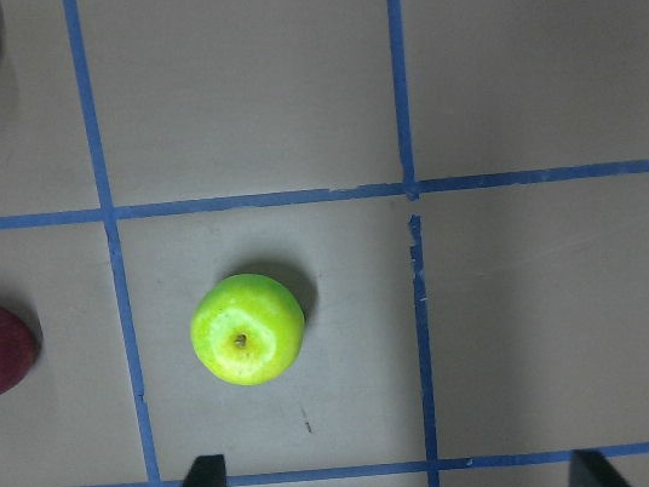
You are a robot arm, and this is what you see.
**Could you work out the distance between pixel [214, 108] and pixel [302, 361] (centimetres)? Tell me briefly.**
Somewhere around 21.3 centimeters.

**How far does the camera sit from pixel [453, 454] (centimetres)? Tell me briefly.**
I'd estimate 47.0 centimeters.

**Find the distance between pixel [633, 64] and pixel [622, 427]. (Unit: centimetres) Tell me briefly.**
I'd say 29.3 centimeters.

**Depth to pixel [622, 427], please. (Unit: centimetres) Tell me briefly.**
It's roughly 45.8 centimeters from the lens.

**Along the viewing direction, how far away is pixel [214, 108] (centimetres)? Tell me briefly.**
Estimated at 43.5 centimeters.

**What depth does the camera see pixel [302, 361] at (centimetres)? Tell me briefly.**
Close to 46.4 centimeters.

**Give the depth of pixel [633, 64] relative to the camera. (Unit: centimetres) Tell me briefly.**
Pixel [633, 64] sits about 41.3 centimeters away.

**how far away is pixel [550, 360] from the camera in this shot
(Unit: centimetres) Tell me briefly.**
45.2 centimeters.

